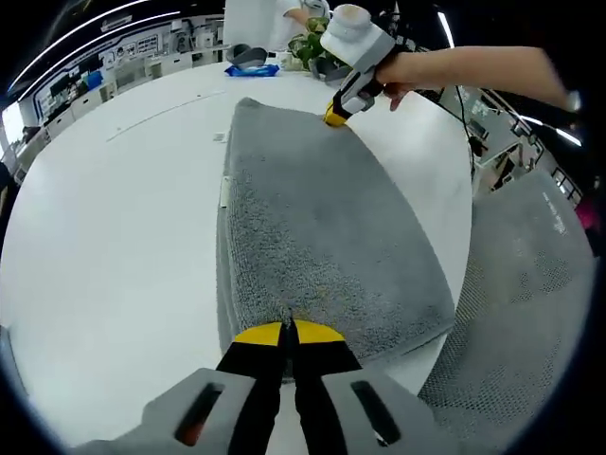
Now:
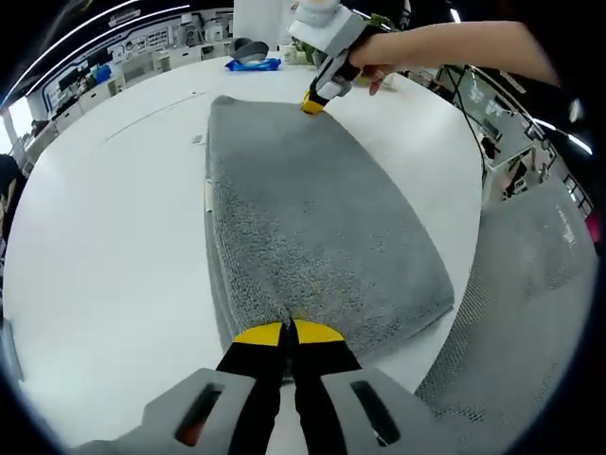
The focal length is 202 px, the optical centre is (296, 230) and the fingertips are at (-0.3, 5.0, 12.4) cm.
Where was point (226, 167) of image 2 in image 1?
[245, 166]
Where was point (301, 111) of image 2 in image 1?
[323, 122]
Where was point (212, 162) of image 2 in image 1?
[232, 160]
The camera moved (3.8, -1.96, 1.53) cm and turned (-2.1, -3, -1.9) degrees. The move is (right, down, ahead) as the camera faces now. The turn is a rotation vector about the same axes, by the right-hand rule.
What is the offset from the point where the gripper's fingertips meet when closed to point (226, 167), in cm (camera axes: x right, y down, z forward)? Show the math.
In image 1: (245, 166)
Lens distortion: too large to triangulate
Estimated depth ≈ 17.3 cm
Right of the camera ≈ -6.5 cm
Down from the camera ≈ -5.9 cm
From the fingertips = (right, down, depth) - fingertips = (-6.5, -5.9, 17.3) - (-0.3, 5.0, 12.4) = (-6.2, -10.9, 4.9) cm
Would the fingertips close on that exact spot? no
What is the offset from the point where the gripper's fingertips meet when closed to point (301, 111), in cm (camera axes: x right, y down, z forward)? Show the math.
In image 1: (323, 122)
Lens distortion: too large to triangulate
Estimated depth ≈ 26.3 cm
Right of the camera ≈ 0.8 cm
Down from the camera ≈ -17.8 cm
From the fingertips = (right, down, depth) - fingertips = (0.8, -17.8, 26.3) - (-0.3, 5.0, 12.4) = (1.1, -22.8, 13.9) cm
Would the fingertips close on that exact spot? no
